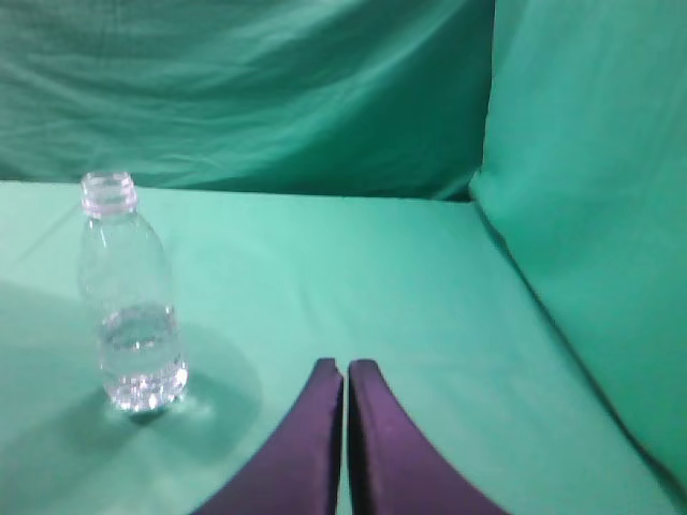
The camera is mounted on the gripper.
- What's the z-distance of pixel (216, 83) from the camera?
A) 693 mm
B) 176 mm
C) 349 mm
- A) 693 mm
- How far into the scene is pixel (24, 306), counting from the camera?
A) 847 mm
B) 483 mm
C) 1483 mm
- B) 483 mm
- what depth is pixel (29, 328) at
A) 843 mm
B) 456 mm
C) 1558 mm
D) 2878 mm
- B) 456 mm
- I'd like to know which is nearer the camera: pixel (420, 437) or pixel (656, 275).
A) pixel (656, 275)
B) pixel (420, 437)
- B) pixel (420, 437)
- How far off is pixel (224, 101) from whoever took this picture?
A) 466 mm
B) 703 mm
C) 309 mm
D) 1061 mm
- B) 703 mm
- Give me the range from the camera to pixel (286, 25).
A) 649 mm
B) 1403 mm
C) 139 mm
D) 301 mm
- A) 649 mm
